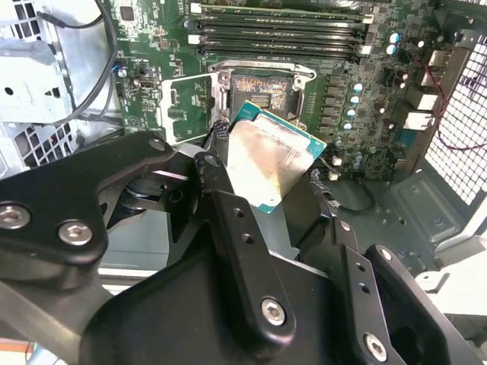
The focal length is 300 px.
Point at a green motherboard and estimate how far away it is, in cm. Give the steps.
Position in the image: (313, 61)
Edges: (116, 89), (406, 89)
Size in the image = 406 - 116 = 290 px
Physical size ≈ 28.4 cm
Distance = focal length * physical size / size in the image = 300 * 28.4 / 290 = 29.4 cm
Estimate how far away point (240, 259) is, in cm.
7.0
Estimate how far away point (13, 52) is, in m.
0.207
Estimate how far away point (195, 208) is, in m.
0.097
